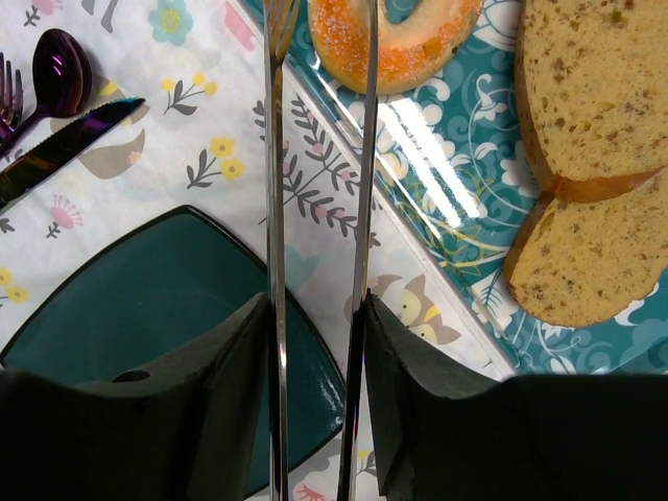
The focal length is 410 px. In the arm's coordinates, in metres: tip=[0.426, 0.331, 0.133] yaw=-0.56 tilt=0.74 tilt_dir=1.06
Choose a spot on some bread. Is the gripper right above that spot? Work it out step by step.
Bread: pixel (580, 260)
Going straight down, the gripper lands at: (331, 256)
Gap right in the image ≈ 0.139 m
Gap up in the image ≈ 0.004 m
Image right, in the arm's axes = (cos(yaw), sin(yaw)) = (cos(-0.56), sin(-0.56)) = (0.847, -0.531)
Image up, in the arm's axes = (-sin(yaw), cos(yaw)) = (0.531, 0.847)
Move = gap right × image right + gap up × image up = 0.139 × (0.847, -0.531) + 0.004 × (0.531, 0.847) = (0.120, -0.070) m
New position = tip + move = (0.426, 0.331) + (0.120, -0.070) = (0.546, 0.261) m
Distance to move = √(0.120² + (-0.070)²) = 0.139 m
Lined up (within 0.02 m)? 0.139 ≥ 0.02, so no
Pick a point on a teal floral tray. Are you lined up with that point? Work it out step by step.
Teal floral tray: pixel (460, 185)
Going straight down, the gripper lands at: (331, 256)
Gap right in the image ≈ 0.077 m
Gap up in the image ≈ 0.045 m
Image right, in the arm's axes = (cos(yaw), sin(yaw)) = (cos(-0.56), sin(-0.56)) = (0.847, -0.531)
Image up, in the arm's axes = (-sin(yaw), cos(yaw)) = (0.531, 0.847)
Move = gap right × image right + gap up × image up = 0.077 × (0.847, -0.531) + 0.045 × (0.531, 0.847) = (0.089, -0.003) m
New position = tip + move = (0.426, 0.331) + (0.089, -0.003) = (0.515, 0.328) m
Distance to move = √(0.089² + (-0.003)²) = 0.089 m
Lined up (within 0.02 m)? 0.089 ≥ 0.02, so no
